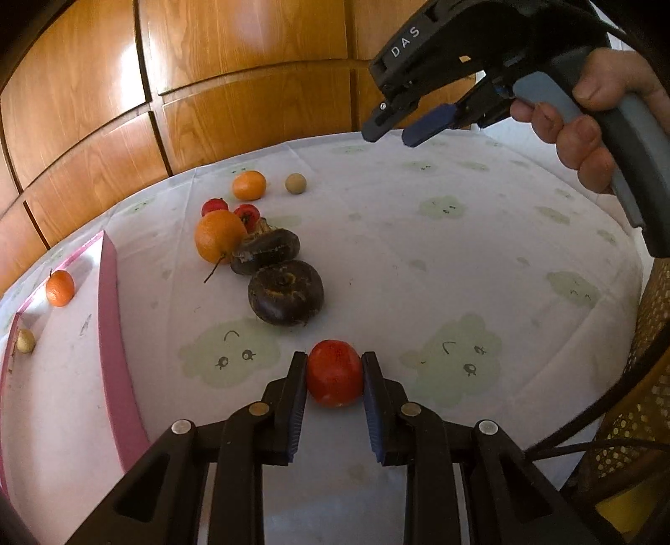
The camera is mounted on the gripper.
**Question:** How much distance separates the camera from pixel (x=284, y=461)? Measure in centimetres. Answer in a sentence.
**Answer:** From where the picture was taken, pixel (x=284, y=461) is about 6.4cm away.

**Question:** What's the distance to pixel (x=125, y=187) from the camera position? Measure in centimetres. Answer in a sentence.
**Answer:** The range from the camera to pixel (x=125, y=187) is 34.6cm.

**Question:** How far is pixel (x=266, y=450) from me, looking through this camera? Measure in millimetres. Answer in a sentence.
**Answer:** From where the picture was taken, pixel (x=266, y=450) is about 63mm away.

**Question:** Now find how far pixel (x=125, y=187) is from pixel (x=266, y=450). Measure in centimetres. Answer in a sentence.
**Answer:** distance from pixel (x=266, y=450) to pixel (x=125, y=187) is roughly 53.9cm

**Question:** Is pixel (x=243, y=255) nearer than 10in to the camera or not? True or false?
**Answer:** True.

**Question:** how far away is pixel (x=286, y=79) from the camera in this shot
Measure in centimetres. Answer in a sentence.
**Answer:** In this image, the depth of pixel (x=286, y=79) is roughly 34.6cm.

